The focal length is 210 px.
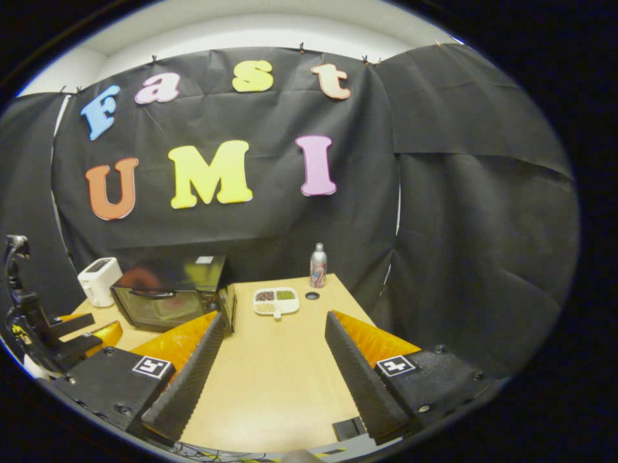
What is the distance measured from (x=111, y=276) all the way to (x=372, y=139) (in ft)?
4.488

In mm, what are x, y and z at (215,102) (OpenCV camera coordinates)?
(-369, -655, 660)

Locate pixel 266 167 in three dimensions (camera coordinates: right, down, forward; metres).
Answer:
(-0.166, -0.303, 0.800)

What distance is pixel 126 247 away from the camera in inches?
25.55

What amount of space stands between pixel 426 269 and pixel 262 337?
76.9 centimetres

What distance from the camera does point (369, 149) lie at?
894mm

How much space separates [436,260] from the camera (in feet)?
2.549

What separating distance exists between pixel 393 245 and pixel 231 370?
38.57 inches

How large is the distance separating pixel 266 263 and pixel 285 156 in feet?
1.759

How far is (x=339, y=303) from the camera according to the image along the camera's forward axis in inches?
26.54

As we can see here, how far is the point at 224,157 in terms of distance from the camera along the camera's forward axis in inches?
29.09

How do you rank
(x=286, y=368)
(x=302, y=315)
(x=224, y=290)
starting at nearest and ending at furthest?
(x=286, y=368) → (x=224, y=290) → (x=302, y=315)

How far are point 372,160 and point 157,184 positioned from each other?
3.242ft

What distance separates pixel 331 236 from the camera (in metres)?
0.945

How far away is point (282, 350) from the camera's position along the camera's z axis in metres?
0.453

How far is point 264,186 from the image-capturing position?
2.674 feet

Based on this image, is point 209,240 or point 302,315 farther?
point 209,240

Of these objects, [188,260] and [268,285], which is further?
[268,285]

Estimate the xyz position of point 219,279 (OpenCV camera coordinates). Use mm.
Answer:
(-226, 142, 479)

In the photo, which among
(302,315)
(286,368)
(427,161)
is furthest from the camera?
(427,161)

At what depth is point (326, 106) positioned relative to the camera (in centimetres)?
79.8

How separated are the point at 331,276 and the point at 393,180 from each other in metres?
0.615

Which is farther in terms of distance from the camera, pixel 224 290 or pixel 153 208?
pixel 153 208
